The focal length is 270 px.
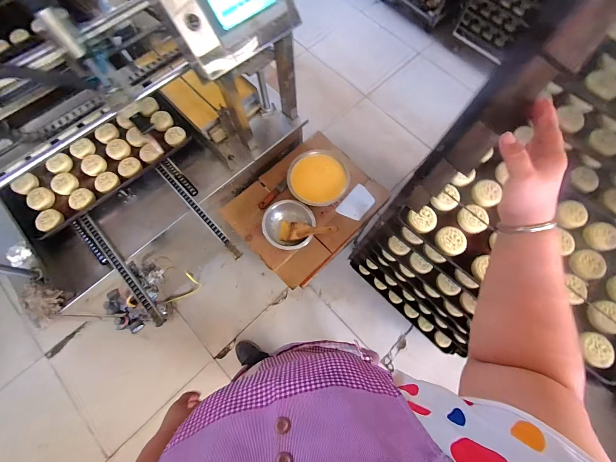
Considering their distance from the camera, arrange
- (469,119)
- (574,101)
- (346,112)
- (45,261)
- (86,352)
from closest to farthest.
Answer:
(469,119) < (574,101) < (45,261) < (86,352) < (346,112)

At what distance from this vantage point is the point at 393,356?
1.393 metres

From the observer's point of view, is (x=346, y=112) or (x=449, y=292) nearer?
(x=449, y=292)

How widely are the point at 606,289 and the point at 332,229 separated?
744 millimetres

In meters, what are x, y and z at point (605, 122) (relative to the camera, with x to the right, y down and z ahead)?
(0.765, -0.279, 0.688)

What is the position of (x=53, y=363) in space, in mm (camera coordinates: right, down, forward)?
(-1264, 658, 1327)

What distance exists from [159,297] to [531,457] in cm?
144.7

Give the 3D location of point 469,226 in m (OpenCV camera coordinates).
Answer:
(0.422, -0.012, 0.700)

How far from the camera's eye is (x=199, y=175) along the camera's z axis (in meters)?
1.037

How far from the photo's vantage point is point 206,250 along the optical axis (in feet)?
4.759

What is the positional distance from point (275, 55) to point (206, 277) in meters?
1.119

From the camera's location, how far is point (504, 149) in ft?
1.114

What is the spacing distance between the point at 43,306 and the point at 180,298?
2.203 feet

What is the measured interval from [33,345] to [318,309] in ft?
4.889

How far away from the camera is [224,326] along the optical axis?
1427mm

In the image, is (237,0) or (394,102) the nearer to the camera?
(237,0)

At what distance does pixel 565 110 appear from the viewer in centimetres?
72.1

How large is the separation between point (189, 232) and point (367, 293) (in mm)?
1007

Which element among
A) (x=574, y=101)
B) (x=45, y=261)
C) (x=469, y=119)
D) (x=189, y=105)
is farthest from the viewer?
(x=189, y=105)

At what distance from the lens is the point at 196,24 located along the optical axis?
61.4cm

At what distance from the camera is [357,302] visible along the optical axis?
147.6cm

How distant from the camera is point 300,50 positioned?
2123 millimetres

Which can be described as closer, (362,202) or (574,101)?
(574,101)
